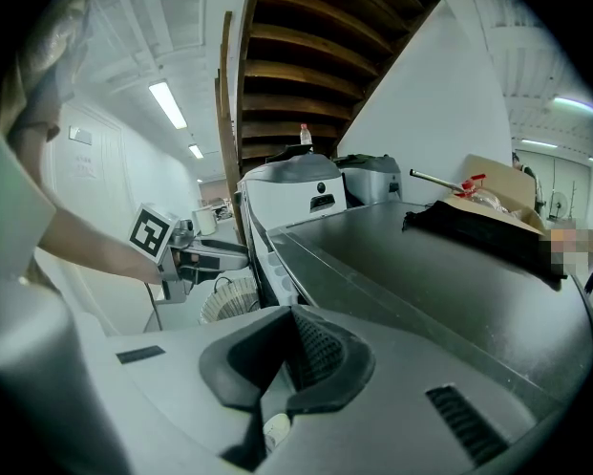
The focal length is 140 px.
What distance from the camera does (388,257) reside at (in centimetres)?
18.3

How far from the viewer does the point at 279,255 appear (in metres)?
0.231

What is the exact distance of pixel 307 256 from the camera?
0.216 meters

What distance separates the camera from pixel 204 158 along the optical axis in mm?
3554

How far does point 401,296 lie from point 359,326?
0.263 feet

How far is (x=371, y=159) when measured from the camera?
90.0 centimetres

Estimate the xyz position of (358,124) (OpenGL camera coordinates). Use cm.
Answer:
(66.9, 120.0, -124.1)

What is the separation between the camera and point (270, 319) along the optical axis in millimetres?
82

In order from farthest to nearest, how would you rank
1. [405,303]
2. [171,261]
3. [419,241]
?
[419,241]
[171,261]
[405,303]

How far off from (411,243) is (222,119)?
180.9 centimetres

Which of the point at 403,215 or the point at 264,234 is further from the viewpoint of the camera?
the point at 264,234

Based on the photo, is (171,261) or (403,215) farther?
(403,215)

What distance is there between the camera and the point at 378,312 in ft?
0.350

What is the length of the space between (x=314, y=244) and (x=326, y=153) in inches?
74.86

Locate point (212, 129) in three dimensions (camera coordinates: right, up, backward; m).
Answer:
(-1.865, 2.403, -2.484)

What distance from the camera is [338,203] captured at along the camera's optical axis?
0.734 meters

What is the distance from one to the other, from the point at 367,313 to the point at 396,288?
0.049 meters

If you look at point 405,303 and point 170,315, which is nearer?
point 405,303

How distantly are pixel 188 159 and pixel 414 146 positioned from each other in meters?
5.202

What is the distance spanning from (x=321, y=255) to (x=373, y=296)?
10.1 cm

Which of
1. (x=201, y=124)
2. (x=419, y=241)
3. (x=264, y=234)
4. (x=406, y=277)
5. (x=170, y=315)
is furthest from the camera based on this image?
(x=201, y=124)

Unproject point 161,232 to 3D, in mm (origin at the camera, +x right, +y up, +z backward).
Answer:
(-184, 6, -155)

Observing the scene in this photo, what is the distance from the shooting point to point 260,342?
0.236 ft
